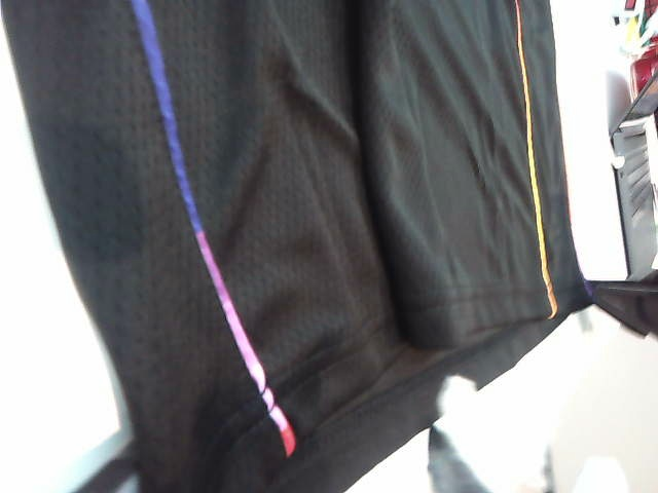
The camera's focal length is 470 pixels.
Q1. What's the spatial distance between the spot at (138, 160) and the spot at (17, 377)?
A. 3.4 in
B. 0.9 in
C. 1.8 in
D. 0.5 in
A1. C.

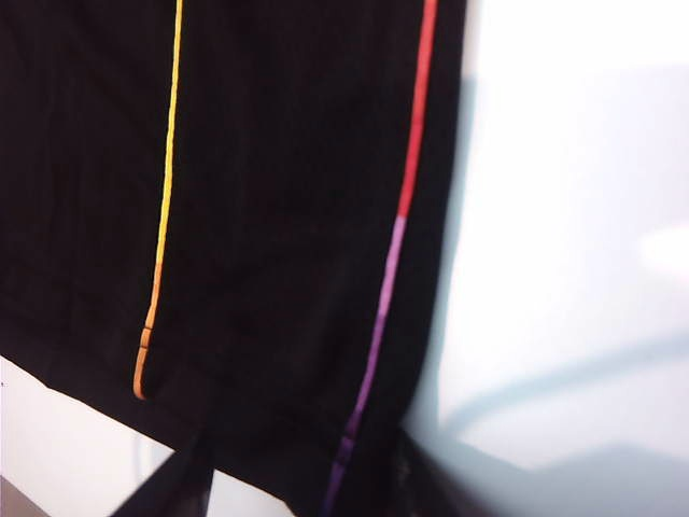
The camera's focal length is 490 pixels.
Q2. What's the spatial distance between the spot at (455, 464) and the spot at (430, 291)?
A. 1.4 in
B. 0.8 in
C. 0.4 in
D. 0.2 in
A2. A.

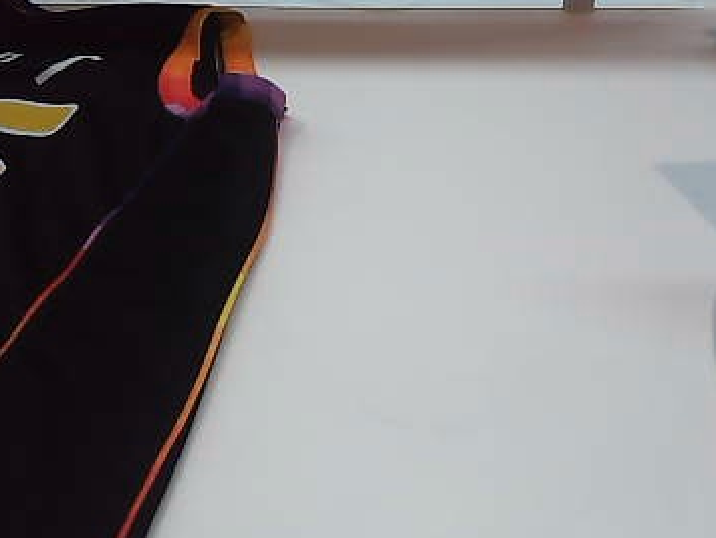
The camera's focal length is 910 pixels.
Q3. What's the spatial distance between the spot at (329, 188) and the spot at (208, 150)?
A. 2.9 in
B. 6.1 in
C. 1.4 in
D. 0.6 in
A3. A.

